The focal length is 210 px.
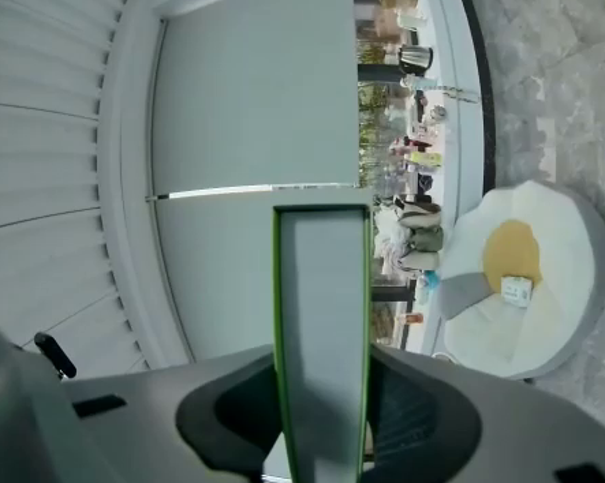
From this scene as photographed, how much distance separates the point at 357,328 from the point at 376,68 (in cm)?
169.4

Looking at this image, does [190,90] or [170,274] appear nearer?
[190,90]

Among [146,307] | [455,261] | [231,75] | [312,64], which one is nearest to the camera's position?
[455,261]

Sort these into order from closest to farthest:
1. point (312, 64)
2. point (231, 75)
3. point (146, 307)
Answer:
point (312, 64)
point (231, 75)
point (146, 307)

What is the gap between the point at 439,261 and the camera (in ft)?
3.561

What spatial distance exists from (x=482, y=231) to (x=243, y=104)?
5.604 ft

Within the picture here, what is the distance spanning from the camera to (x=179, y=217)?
1.605 meters

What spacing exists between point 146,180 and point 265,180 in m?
1.094

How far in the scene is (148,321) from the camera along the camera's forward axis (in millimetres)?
1625

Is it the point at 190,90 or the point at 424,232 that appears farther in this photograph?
the point at 190,90

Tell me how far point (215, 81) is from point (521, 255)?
2161 millimetres

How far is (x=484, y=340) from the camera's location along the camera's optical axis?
2.044ft

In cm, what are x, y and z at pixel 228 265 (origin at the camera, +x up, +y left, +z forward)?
(-18.7, 58.8, 161.3)

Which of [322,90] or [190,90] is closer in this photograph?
[322,90]

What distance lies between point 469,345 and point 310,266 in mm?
1054

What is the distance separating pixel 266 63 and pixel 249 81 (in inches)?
7.02

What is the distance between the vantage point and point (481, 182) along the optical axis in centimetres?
95.4

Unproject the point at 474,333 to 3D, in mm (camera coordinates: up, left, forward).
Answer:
(-430, -776, 695)

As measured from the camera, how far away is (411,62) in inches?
38.29

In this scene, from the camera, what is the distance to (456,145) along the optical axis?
93.3 centimetres

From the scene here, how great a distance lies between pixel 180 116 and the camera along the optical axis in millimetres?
1417

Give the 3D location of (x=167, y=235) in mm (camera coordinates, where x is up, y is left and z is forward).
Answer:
(55, 1174, 1663)

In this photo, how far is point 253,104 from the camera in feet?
4.256
